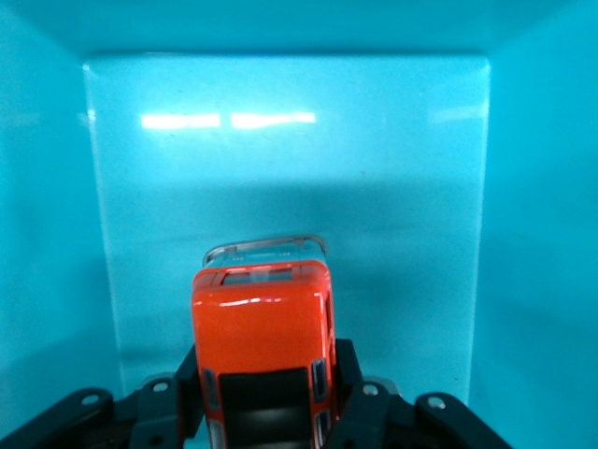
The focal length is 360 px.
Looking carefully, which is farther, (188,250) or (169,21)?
(188,250)

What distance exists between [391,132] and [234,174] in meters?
0.09

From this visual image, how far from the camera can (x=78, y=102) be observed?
175 millimetres

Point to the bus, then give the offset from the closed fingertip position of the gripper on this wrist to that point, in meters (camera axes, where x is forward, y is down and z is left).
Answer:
(263, 323), offset (-0.050, -0.029, 0.001)

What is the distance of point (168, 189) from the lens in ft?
0.64

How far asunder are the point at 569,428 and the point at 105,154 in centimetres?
26.0

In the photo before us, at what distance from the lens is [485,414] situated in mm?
222

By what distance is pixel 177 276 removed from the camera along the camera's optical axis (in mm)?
205

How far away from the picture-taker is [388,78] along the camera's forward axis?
0.20 metres

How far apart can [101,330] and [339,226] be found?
0.14m

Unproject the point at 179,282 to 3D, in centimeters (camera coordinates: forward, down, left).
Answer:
(20.5, 3.2, 6.9)

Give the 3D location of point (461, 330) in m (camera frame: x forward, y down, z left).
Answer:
(0.228, 0.066, -0.101)

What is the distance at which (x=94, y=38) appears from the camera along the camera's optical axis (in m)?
0.16

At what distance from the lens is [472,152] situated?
0.21 m

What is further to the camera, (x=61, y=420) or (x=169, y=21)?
(x=169, y=21)

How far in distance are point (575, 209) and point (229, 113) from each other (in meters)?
0.17

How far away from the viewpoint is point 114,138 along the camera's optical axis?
7.40 inches

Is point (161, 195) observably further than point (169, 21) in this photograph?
Yes
